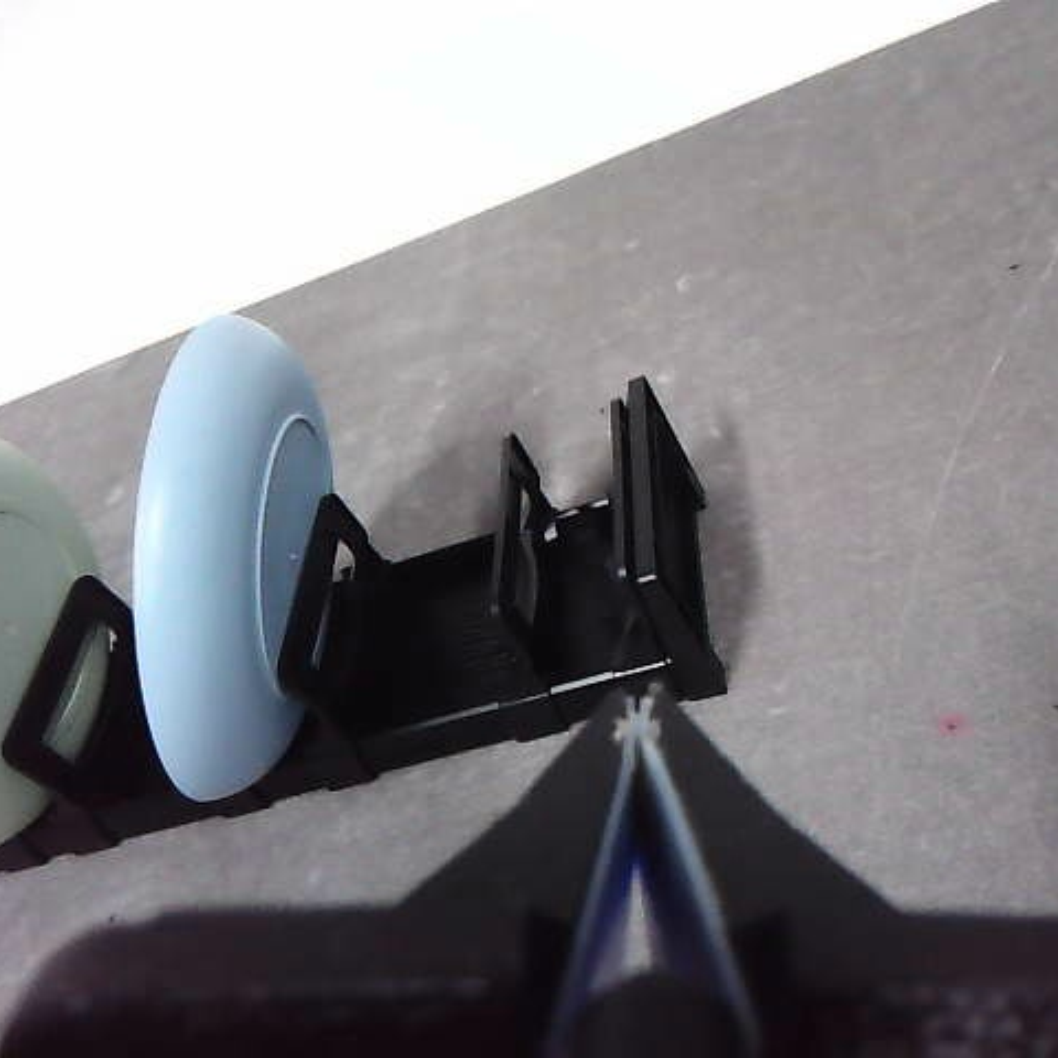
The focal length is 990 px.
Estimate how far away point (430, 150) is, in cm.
74.5
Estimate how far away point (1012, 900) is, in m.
0.31
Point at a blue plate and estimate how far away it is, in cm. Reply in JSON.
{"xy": [236, 468], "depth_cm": 34.7}
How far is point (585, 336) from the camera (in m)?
0.61
